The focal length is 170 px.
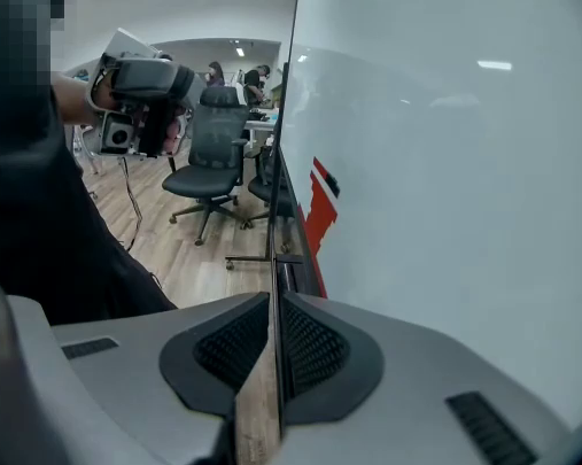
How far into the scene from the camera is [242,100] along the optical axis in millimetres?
1204

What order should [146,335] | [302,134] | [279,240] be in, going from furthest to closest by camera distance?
[279,240] > [302,134] > [146,335]

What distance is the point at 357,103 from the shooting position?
120 millimetres

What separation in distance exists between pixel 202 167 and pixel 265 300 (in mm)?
1444

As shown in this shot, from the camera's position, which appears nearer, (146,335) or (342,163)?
(146,335)

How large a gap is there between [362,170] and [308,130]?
18.6 centimetres

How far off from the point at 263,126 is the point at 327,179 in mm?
1704

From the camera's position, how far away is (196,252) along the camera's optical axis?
1.17 meters

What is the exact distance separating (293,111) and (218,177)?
2.968 ft

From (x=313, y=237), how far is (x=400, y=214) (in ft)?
0.44

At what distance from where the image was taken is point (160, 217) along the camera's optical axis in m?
1.35

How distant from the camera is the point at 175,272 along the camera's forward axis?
101.8cm

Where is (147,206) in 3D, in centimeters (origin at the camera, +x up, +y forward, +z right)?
(23.4, 143.3, -146.1)

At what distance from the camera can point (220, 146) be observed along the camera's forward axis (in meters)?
1.21

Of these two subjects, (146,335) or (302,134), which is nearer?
(146,335)

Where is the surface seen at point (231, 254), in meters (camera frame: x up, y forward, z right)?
(-0.162, 1.203, -0.423)

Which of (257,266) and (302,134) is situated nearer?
(302,134)

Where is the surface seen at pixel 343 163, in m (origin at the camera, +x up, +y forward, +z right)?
(0.064, 0.152, 0.050)

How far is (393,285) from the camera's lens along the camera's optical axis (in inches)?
3.71

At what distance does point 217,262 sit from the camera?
1135mm

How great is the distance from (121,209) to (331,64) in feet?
7.01

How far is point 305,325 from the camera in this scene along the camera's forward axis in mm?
89

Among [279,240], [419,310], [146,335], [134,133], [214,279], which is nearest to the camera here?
[146,335]
